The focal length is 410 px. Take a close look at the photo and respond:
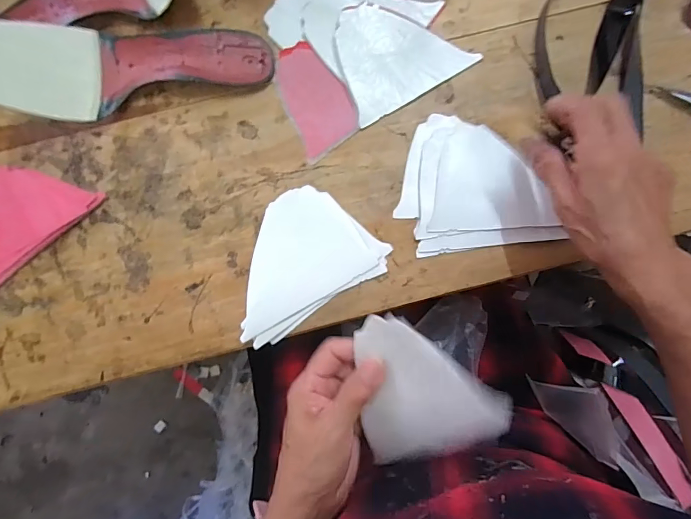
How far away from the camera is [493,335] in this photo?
46.9cm

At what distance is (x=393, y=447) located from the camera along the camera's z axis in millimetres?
305

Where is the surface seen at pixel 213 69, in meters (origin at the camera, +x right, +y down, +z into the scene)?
(-0.126, -0.182, 0.404)

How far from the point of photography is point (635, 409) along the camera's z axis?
0.512 m

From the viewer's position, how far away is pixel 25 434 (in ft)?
3.361

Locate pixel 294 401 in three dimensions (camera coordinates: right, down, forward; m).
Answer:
(-0.036, 0.102, 0.301)

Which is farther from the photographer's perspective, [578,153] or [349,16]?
[349,16]

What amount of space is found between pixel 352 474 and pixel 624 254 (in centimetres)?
24.9

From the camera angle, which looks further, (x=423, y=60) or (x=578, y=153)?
(x=423, y=60)

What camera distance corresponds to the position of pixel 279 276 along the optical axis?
1.234ft

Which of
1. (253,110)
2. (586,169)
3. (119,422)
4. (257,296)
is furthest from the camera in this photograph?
(119,422)

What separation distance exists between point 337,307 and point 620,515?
9.55 inches

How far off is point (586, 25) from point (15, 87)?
1.748 feet

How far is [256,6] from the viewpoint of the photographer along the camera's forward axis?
421 mm

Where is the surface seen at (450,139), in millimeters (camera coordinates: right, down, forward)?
(100, -113, 387)

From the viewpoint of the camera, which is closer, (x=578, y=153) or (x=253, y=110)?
(x=578, y=153)

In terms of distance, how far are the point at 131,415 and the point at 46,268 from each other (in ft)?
2.555

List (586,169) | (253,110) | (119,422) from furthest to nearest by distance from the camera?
(119,422) > (253,110) > (586,169)

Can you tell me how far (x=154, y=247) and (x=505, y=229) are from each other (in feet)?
1.068

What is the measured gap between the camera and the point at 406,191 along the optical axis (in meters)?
0.386

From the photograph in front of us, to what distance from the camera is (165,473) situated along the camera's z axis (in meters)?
1.025

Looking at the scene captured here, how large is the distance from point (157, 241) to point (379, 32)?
28.9cm

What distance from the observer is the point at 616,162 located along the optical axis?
271mm
